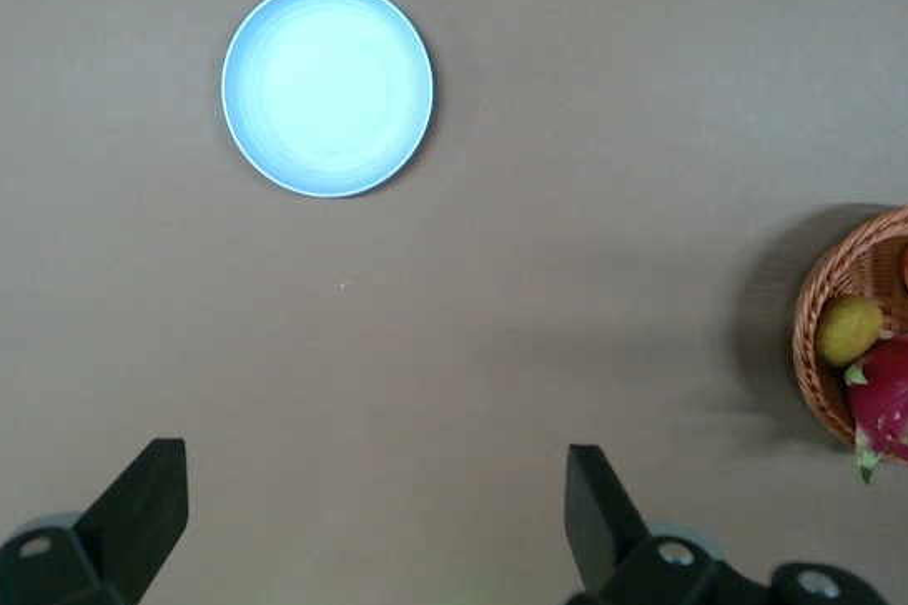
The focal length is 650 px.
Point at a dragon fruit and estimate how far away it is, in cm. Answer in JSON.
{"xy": [898, 381], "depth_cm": 53.5}
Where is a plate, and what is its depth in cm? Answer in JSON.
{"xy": [325, 82], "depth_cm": 61.5}
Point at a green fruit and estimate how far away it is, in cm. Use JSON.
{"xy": [850, 321], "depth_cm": 57.0}
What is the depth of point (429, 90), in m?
0.60
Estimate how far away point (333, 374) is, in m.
0.66
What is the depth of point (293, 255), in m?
0.65
